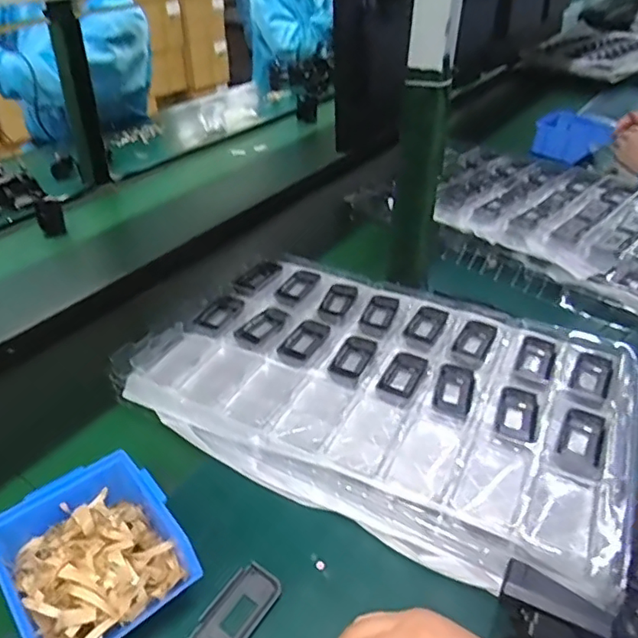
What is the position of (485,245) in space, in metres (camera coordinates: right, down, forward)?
(0.246, -0.110, 0.836)

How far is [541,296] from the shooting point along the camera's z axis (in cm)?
78.5

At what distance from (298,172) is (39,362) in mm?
886

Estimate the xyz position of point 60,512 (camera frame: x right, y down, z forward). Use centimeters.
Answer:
(-21.5, 16.0, 45.4)

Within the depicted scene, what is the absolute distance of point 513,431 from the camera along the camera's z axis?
0.543 meters

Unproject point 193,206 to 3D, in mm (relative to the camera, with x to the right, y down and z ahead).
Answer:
(-264, -236, 1151)

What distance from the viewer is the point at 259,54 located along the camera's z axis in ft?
6.670

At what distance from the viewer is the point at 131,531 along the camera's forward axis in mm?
446

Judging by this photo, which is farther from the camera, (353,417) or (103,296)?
(103,296)

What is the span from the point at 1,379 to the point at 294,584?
496 millimetres

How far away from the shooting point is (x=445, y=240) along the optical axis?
0.887 metres

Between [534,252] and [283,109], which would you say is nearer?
[534,252]

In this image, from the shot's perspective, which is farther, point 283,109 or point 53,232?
point 283,109

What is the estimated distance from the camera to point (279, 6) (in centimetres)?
188.2

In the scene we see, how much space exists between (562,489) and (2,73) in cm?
134.8

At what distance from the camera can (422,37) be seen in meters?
0.586

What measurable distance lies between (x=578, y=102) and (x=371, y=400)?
157.0 centimetres

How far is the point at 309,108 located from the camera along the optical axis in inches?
56.44

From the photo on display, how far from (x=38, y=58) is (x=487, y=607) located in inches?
53.07

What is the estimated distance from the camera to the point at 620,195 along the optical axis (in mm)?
924

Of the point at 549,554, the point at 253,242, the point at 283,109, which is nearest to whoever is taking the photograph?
the point at 549,554

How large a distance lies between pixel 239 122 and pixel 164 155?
0.328 m

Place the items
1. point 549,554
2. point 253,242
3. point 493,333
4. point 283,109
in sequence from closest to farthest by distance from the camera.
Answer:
1. point 549,554
2. point 493,333
3. point 253,242
4. point 283,109
